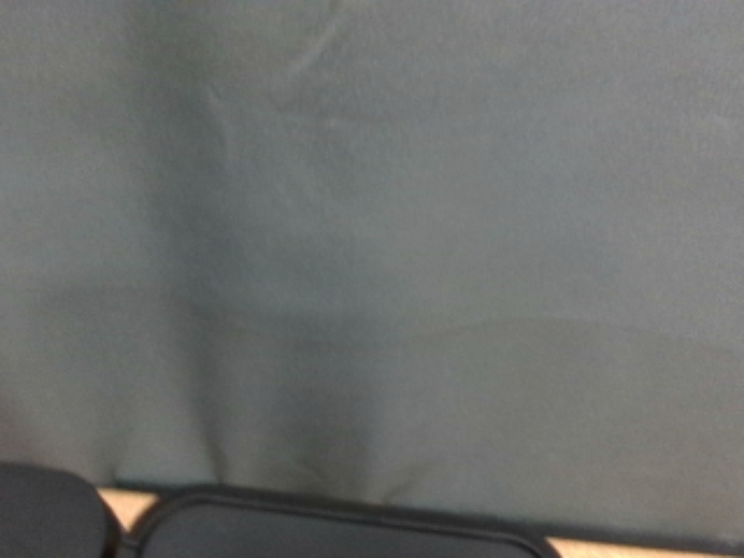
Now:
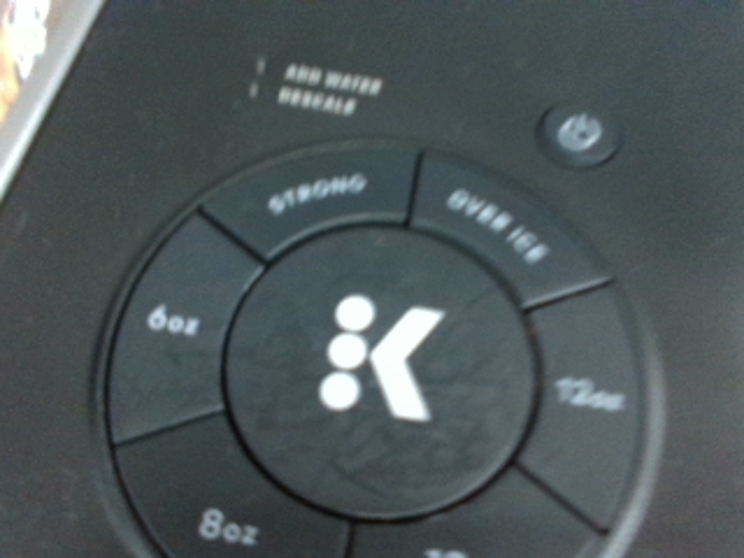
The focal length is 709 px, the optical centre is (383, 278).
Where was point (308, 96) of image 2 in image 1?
out of view
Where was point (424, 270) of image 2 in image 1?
out of view
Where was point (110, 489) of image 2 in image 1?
out of view
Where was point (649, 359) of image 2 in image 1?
out of view
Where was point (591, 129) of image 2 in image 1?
out of view
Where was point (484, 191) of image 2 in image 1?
out of view
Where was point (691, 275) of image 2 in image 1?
out of view
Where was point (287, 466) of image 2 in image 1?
out of view
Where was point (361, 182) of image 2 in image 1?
out of view
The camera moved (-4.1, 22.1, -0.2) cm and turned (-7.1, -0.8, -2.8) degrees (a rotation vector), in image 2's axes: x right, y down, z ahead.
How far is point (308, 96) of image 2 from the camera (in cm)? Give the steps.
In image 1: out of view, so can't triangulate
Depth ≈ 11.0 cm
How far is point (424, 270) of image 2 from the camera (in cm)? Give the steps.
In image 1: out of view, so can't triangulate
Depth ≈ 9.7 cm
